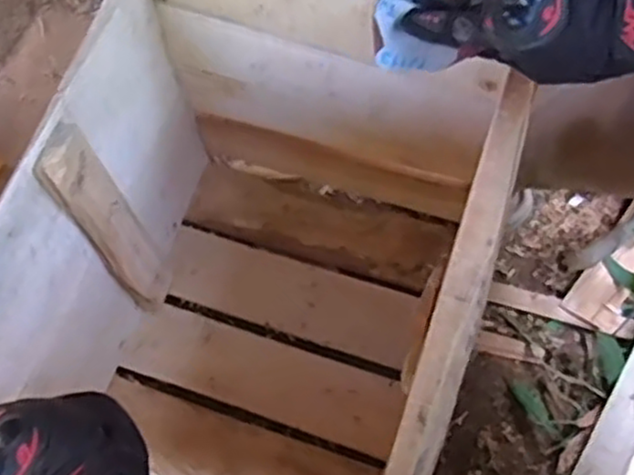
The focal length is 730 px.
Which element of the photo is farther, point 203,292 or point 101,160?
point 203,292

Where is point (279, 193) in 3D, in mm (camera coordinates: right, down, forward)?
(-48, -57, 950)

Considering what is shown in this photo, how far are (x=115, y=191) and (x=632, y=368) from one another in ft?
1.941

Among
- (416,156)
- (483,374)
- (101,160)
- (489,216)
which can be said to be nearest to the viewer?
(489,216)

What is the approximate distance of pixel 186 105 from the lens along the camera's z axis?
857mm

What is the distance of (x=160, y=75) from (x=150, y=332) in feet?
1.027

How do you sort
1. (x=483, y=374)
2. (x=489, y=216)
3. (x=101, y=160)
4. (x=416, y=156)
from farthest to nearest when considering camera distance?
(x=483, y=374) → (x=416, y=156) → (x=101, y=160) → (x=489, y=216)

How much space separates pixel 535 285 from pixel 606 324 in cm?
9.4

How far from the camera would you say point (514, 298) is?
2.952 feet

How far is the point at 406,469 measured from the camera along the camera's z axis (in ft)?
1.568

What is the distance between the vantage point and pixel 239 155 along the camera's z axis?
95.1 centimetres

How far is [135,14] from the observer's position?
664 mm

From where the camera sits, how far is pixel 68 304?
2.350 ft

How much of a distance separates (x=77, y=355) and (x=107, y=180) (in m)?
0.193

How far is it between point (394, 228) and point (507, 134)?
1.239 ft

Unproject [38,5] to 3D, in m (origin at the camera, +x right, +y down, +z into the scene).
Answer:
(-0.433, -0.364, 1.145)

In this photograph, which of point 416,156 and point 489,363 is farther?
point 489,363

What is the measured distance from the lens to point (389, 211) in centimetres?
93.9

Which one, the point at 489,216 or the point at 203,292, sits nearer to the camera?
the point at 489,216

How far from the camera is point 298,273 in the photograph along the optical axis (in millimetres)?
910

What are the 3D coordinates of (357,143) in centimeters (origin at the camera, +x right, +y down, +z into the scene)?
(4.6, -10.6, 81.6)

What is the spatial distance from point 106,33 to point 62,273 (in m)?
0.223

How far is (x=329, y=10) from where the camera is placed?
628 mm
